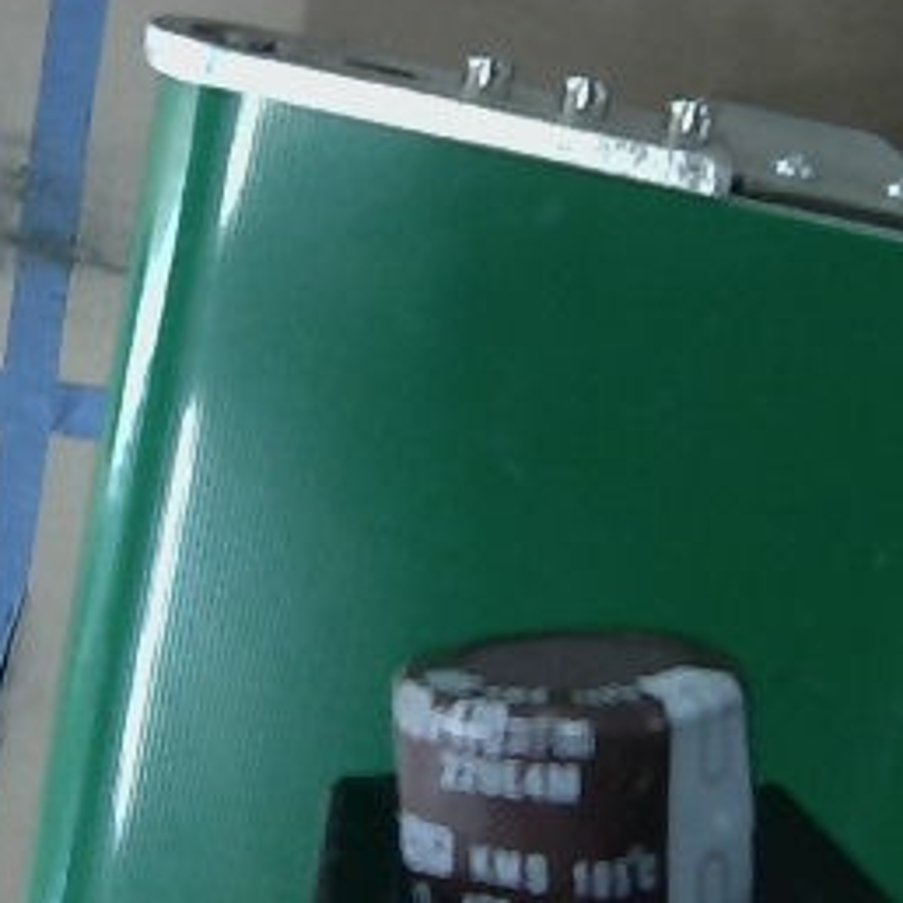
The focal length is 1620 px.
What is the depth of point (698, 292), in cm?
22.5
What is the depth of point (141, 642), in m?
0.243
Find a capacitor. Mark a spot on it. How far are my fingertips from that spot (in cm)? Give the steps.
Where the fingertips would meet: pixel (565, 877), depth ≈ 16.0 cm
Capacitor: pixel (575, 764), depth ≈ 13.1 cm
Forward = object depth - fingertip depth = 13.1 - 16.0 = -2.9 cm
Right of the fingertips ≈ -0.1 cm
Down from the fingertips ≈ -2.0 cm
Total distance = sqrt(forward^2 + right^2 + down^2) = sqrt((-2.9)^2 + (-0.1)^2 + (-2.0)^2) = 3.5 cm
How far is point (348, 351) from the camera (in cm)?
23.0
